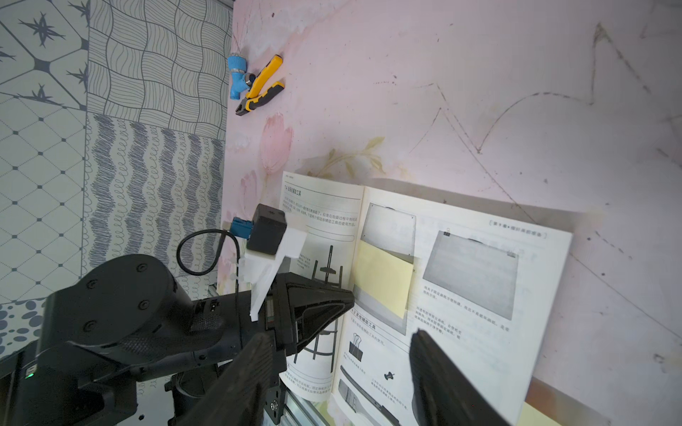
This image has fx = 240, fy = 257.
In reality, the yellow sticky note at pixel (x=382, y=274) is 7 cm wide.
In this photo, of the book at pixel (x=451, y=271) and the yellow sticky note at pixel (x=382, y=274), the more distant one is the yellow sticky note.
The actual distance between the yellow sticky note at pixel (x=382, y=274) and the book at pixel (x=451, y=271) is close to 7 cm.
